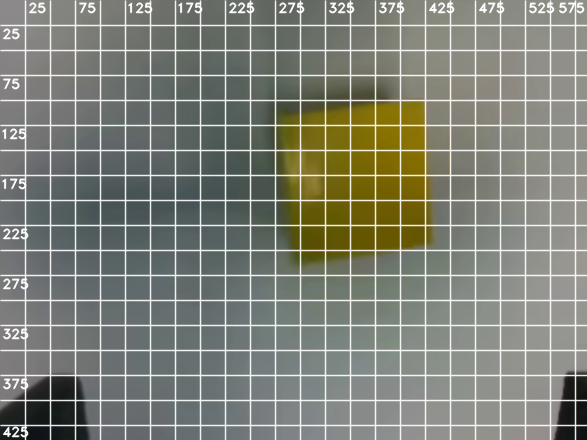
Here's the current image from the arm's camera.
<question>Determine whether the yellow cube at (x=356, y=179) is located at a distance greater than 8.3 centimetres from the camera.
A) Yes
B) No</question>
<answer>A</answer>
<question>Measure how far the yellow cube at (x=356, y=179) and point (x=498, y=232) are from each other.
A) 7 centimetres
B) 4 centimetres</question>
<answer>A</answer>
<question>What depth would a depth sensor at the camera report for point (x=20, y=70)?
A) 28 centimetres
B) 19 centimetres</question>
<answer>B</answer>
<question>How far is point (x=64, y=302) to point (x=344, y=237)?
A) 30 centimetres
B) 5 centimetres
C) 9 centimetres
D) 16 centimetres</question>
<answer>C</answer>
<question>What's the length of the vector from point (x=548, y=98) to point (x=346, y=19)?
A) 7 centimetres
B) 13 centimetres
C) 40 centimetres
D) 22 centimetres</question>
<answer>A</answer>
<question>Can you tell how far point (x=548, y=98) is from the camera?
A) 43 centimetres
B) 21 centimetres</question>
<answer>B</answer>
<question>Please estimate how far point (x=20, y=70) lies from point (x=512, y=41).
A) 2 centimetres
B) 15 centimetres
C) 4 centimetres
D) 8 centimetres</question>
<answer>B</answer>
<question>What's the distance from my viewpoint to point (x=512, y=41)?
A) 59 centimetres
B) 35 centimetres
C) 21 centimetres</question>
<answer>C</answer>
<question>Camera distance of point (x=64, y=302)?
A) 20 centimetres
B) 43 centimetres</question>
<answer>A</answer>
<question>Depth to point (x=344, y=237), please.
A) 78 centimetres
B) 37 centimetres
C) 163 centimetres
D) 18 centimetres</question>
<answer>D</answer>
